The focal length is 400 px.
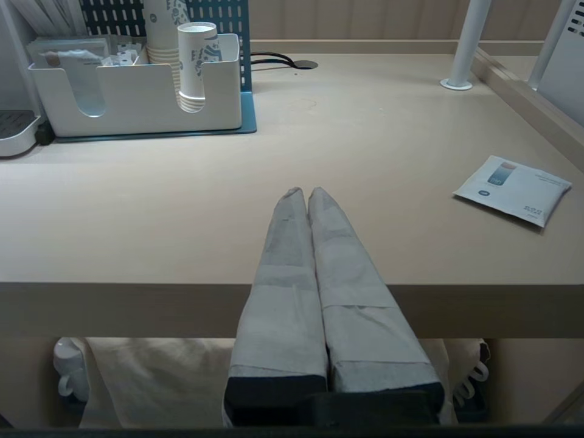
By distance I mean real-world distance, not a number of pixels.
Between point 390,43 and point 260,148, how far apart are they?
530 mm

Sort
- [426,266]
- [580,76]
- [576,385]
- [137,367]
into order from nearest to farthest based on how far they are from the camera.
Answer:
[426,266], [576,385], [580,76], [137,367]

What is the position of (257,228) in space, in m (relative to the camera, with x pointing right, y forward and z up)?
(-0.038, 0.431, -0.010)

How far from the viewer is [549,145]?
594mm

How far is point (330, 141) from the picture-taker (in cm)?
58.9

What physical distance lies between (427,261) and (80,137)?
0.512 meters

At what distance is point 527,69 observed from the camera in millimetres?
850

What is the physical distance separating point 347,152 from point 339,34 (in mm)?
479

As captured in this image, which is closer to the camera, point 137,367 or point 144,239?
point 144,239

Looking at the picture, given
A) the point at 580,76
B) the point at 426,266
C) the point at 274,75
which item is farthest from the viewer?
the point at 274,75

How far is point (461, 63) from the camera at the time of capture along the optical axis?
0.740 metres

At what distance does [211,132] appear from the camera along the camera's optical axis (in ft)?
1.971

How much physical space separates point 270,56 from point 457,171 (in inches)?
20.67

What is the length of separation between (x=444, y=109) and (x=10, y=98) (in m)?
0.694

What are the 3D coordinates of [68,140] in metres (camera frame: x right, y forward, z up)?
(-0.333, 0.570, 0.116)

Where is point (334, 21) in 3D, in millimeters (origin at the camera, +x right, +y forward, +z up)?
(94, 892, 441)

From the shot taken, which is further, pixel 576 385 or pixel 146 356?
pixel 146 356

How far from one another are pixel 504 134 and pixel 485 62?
26.1 centimetres

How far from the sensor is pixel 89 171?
0.511m

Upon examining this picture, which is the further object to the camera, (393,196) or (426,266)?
(393,196)

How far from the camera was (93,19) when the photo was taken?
23.66 inches

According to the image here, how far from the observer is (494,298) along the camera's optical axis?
0.393 m

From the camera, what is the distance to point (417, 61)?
87.3 cm
